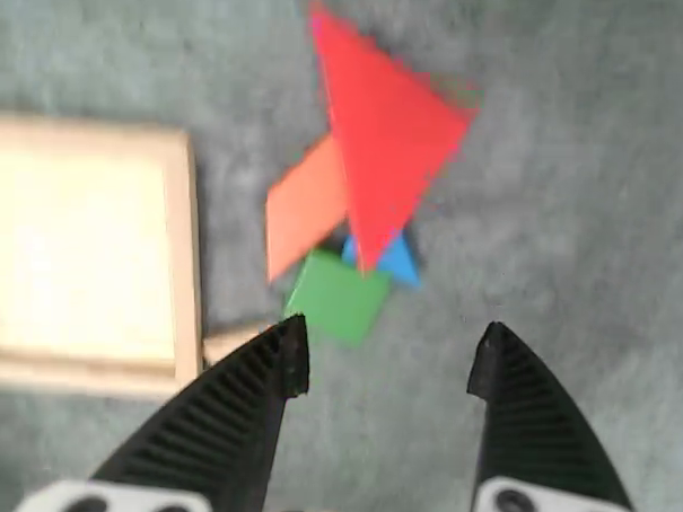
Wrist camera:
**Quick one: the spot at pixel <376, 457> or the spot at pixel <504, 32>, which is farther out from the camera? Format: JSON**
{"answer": "spot at pixel <376, 457>"}

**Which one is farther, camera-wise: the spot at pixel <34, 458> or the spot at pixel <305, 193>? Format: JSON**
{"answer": "spot at pixel <34, 458>"}

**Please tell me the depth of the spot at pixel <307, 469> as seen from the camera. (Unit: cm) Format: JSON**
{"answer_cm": 26.3}

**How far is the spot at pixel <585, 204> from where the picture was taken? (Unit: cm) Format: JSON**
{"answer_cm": 19.5}

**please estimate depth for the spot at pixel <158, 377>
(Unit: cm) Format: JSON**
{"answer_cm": 23.1}

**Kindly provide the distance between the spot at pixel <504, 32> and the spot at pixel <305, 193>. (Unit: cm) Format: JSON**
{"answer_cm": 8.8}

